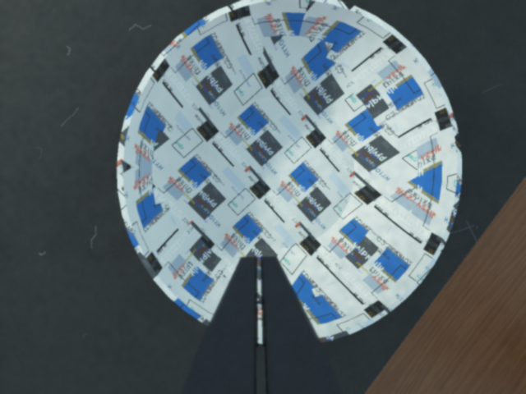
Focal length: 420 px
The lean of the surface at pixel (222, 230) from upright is 49°.
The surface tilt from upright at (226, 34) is 32°.
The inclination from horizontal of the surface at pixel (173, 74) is 60°.
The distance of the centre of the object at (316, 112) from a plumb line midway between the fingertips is 4.6cm.
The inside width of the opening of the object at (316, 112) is 19.3cm.
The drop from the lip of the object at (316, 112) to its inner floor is 5.5cm.
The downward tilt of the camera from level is 81°.
